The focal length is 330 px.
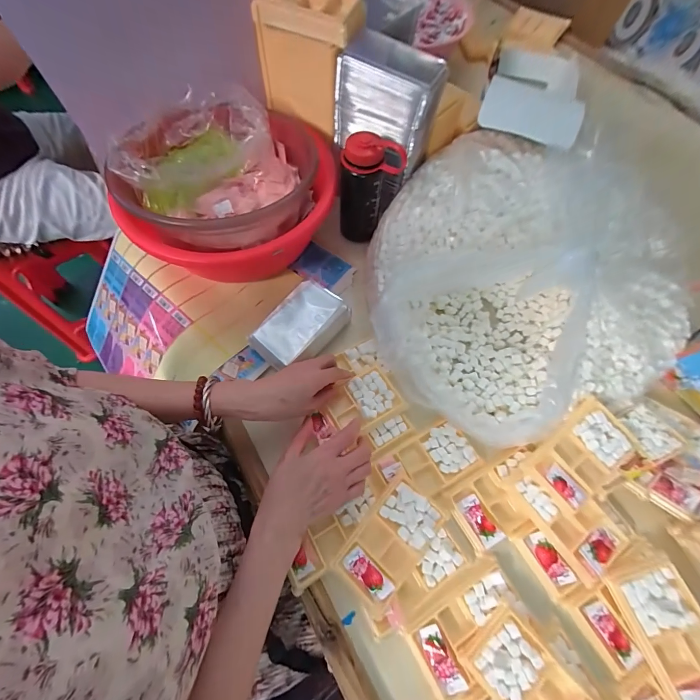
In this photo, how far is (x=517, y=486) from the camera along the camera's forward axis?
1.343 feet

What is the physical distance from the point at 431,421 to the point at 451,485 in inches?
3.31

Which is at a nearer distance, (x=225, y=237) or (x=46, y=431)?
(x=46, y=431)

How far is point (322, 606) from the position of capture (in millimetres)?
369

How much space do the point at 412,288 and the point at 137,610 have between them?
0.410 meters

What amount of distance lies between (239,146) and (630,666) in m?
0.812

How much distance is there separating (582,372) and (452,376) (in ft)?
0.550

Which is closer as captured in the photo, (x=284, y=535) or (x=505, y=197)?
(x=284, y=535)

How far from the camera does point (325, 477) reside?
13.83 inches

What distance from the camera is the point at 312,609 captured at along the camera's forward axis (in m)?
0.369

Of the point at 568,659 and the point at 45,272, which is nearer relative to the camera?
the point at 568,659

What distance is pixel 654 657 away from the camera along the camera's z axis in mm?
354

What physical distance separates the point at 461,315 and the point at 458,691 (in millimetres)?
451

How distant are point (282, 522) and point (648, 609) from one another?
0.405 meters

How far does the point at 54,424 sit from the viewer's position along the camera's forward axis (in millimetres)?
218

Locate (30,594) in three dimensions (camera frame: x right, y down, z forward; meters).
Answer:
(-0.155, 0.118, 0.158)

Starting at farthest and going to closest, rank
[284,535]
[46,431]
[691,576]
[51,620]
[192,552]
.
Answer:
[691,576] → [284,535] → [192,552] → [46,431] → [51,620]

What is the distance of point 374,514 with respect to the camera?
1.279 ft

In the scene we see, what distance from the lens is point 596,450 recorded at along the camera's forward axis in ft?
1.343

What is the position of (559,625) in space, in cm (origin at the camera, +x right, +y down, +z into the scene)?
(23.2, 30.3, 37.4)

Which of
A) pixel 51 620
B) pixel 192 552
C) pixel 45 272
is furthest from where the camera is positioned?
pixel 45 272

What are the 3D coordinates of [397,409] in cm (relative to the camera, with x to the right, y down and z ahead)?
(6.3, 7.9, 44.8)

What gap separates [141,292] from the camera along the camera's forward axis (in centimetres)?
52.7
